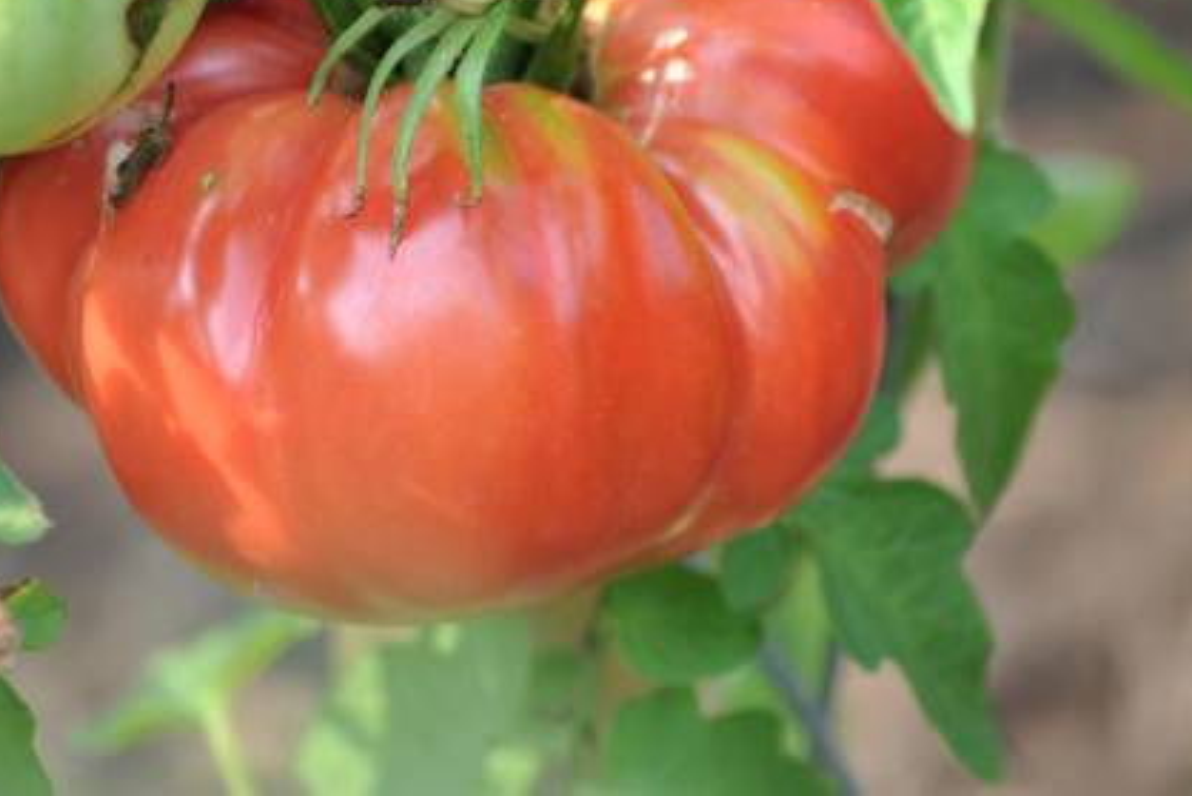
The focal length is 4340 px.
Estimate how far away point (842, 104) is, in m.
0.608
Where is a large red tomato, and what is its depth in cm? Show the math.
Position in the image: (511, 300)
Edges: (109, 446), (913, 78)
Size in the image = sqrt((913 - 109)^2 + (446 - 78)^2) = 884 px
Physical size ≈ 11.7 cm
Distance = focal length * physical size / size in the image = 4340 * 11.7 / 884 = 57.4 cm
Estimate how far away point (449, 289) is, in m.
0.556
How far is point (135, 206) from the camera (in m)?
0.577
